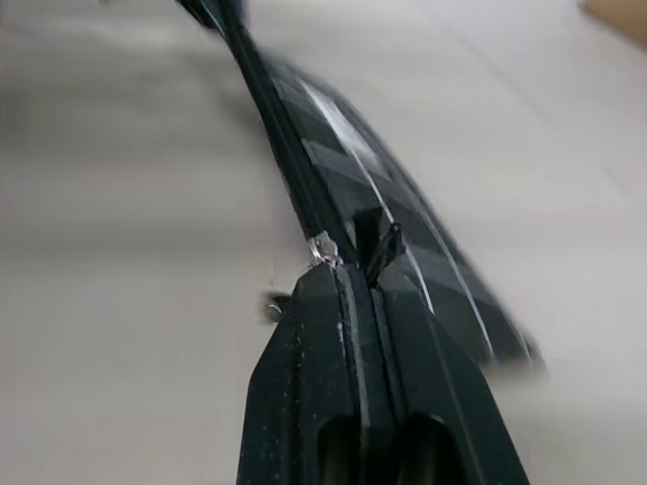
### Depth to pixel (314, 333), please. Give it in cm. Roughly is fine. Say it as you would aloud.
Seven centimetres.

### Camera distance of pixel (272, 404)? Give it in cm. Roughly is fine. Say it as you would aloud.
Six centimetres.

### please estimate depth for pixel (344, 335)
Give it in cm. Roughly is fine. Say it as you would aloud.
Seven centimetres.

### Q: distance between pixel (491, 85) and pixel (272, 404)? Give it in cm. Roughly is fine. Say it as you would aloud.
Forty centimetres.

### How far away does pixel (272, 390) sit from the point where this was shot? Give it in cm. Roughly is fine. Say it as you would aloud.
Six centimetres.

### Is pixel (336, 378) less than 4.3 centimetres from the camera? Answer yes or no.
No.

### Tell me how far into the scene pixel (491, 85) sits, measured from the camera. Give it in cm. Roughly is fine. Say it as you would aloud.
Forty centimetres.

